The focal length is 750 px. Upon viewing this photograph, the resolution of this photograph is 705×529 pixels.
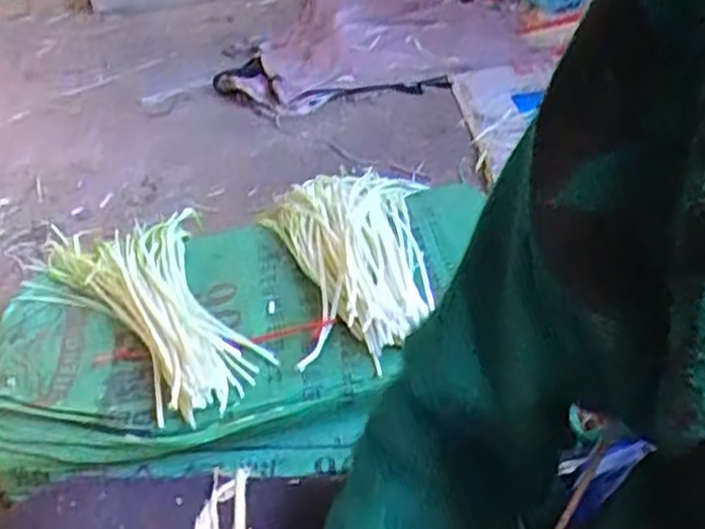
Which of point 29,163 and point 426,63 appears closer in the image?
point 29,163

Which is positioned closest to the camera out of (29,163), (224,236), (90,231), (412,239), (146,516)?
(146,516)

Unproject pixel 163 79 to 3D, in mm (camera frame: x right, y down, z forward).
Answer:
(-492, -482, 1964)

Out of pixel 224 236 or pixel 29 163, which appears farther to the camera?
pixel 29 163

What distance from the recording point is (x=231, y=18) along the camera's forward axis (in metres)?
2.042

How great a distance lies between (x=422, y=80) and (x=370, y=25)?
0.969ft

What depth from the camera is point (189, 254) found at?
98.1cm

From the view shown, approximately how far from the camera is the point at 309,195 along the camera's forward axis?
103.9 centimetres

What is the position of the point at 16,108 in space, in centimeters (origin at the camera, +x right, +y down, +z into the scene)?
(-79.3, -36.7, 178.1)

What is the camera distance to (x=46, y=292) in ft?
3.105

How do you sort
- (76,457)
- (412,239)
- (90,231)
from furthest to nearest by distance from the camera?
(90,231), (412,239), (76,457)

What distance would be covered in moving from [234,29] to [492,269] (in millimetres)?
1910

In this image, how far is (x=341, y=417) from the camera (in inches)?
31.33

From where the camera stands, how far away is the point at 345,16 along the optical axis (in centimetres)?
203.0

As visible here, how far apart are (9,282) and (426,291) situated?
76.8cm

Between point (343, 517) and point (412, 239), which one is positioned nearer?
point (343, 517)

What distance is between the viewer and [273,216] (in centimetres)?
108.6

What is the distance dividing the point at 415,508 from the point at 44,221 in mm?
1260

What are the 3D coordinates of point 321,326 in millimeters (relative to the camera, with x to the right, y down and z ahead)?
(-35, 70, 849)

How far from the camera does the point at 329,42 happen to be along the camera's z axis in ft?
6.468

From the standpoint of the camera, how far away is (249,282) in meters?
0.946

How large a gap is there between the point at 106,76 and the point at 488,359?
1805mm

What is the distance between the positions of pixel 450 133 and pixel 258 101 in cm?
52.5
